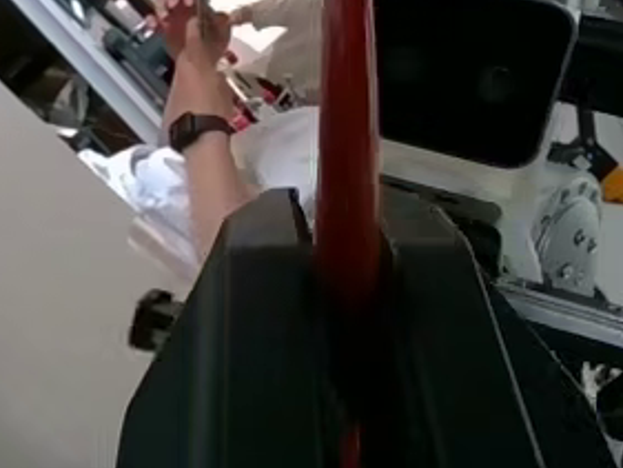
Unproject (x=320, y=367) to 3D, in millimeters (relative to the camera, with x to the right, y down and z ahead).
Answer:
(1, 10, 69)

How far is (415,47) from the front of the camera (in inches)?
6.92

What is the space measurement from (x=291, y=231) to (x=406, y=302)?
14mm

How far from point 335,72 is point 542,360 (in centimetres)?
2.8

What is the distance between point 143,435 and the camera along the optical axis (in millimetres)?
68

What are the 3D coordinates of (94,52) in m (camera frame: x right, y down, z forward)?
(-0.317, -0.268, 1.253)

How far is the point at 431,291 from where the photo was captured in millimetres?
73

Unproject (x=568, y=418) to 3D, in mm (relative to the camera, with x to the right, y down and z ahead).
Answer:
(19, 13, 67)

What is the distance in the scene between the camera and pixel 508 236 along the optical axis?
0.693 ft

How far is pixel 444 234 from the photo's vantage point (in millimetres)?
78

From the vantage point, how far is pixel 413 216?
0.081 metres

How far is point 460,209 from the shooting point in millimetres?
201

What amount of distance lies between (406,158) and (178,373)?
132mm

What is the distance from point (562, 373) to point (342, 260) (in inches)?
0.76

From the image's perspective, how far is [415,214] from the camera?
0.081m

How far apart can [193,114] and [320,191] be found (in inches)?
34.68

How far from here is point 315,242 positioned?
0.076 meters
